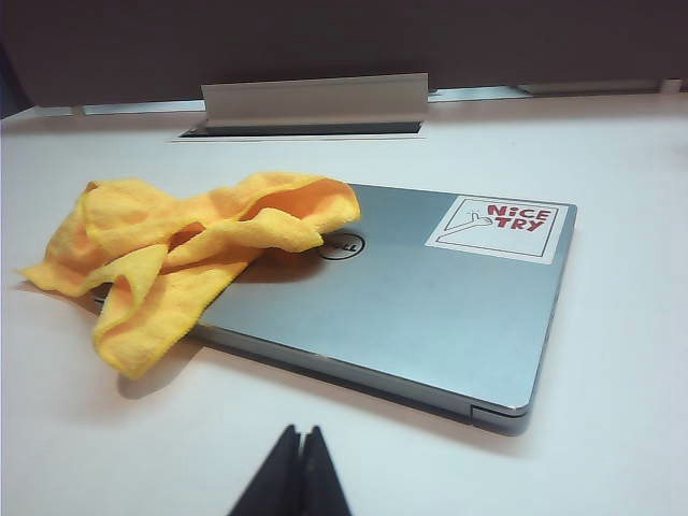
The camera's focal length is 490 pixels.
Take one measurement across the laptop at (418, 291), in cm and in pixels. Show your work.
Real size ≈ 21.5 cm
Endpoints: (264, 256), (551, 322)
Size in pixels = √((551 - 264)² + (322 - 256)²) = 294 px
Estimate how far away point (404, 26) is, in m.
0.700
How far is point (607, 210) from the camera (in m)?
0.428
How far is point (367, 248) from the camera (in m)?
0.382
